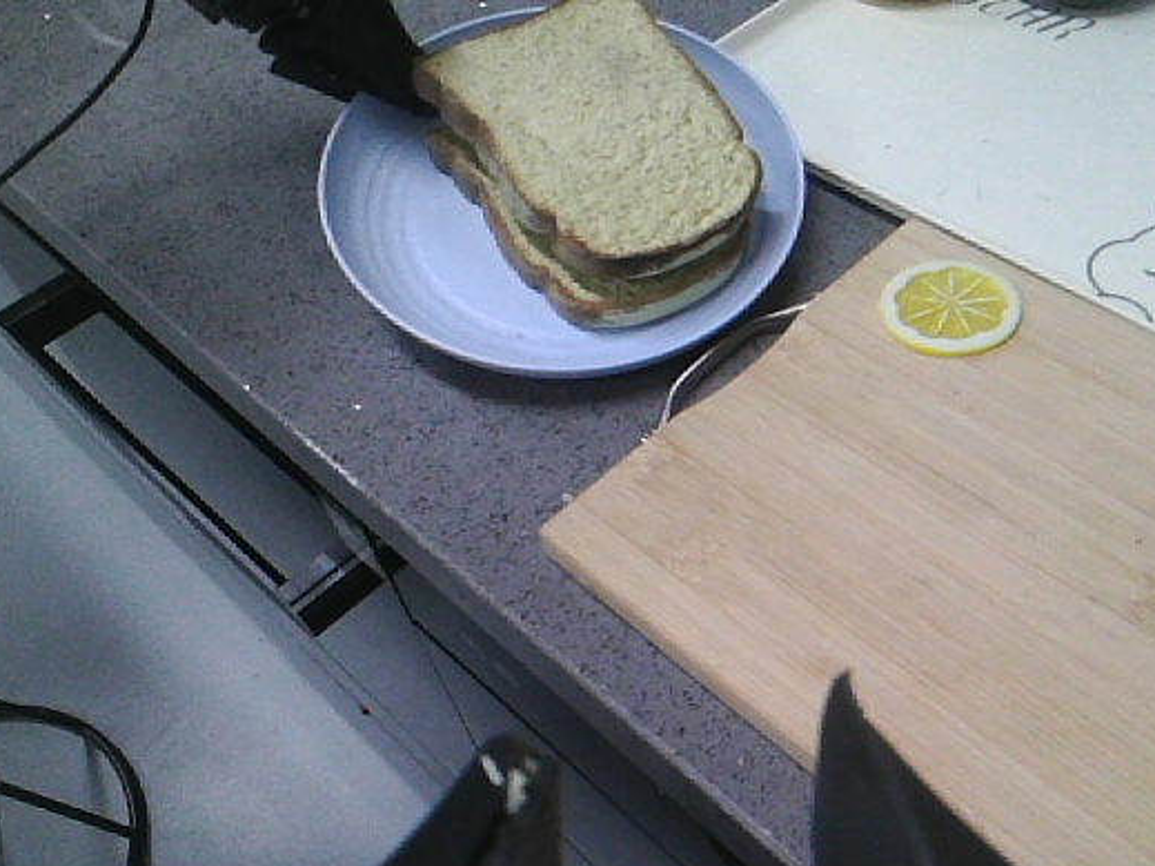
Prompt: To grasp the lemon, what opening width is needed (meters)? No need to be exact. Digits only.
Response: 0.06

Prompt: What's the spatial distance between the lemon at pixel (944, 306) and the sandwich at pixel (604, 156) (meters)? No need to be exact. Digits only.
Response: 0.16

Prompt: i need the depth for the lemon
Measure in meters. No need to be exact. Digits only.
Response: 0.47

